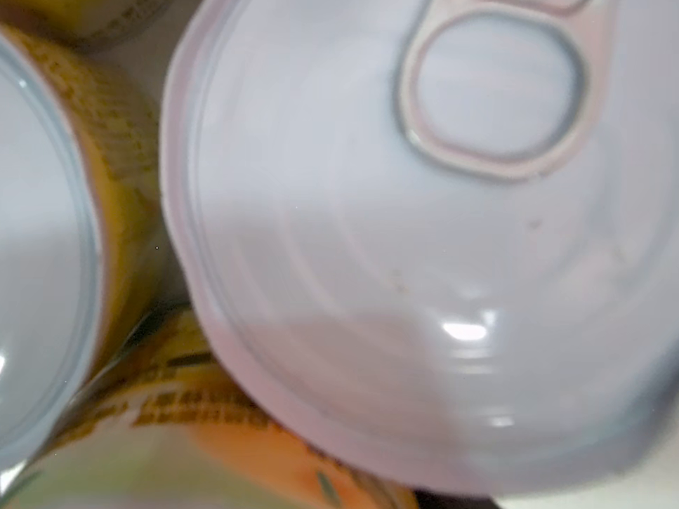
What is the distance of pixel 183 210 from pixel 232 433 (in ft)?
0.09

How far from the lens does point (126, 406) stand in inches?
2.70

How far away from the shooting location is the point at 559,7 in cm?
6.0

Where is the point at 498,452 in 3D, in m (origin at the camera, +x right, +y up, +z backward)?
(0.018, -0.023, -0.071)

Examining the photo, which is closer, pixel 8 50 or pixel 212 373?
pixel 8 50

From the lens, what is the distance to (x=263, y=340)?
63mm

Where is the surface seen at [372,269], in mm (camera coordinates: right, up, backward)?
(3, -2, -64)

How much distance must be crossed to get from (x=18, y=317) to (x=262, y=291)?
0.122 ft

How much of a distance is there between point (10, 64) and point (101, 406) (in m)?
0.05

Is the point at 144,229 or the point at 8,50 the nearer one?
the point at 8,50

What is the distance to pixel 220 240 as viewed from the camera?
0.06m

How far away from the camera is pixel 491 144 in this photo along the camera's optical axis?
6.3 centimetres

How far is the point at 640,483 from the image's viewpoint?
0.473 ft

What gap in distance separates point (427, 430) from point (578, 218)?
3.0 centimetres

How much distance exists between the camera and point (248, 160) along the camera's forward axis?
59 mm

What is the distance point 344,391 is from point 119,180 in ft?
0.14

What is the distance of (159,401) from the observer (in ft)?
0.23

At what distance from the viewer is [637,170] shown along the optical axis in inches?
2.57

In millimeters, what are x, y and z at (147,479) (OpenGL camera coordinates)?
(-22, -24, -53)
